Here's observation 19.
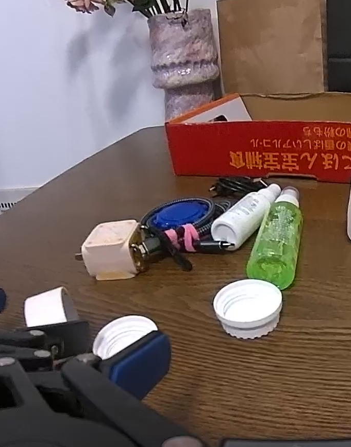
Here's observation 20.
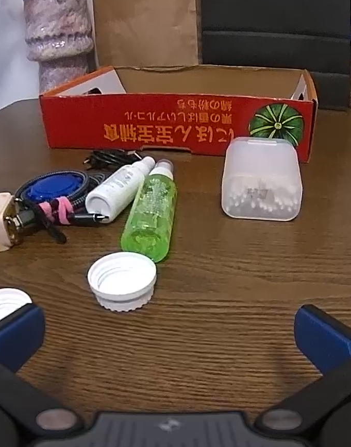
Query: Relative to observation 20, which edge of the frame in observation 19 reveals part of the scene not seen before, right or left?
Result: Left
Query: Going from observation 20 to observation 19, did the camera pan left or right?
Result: Left
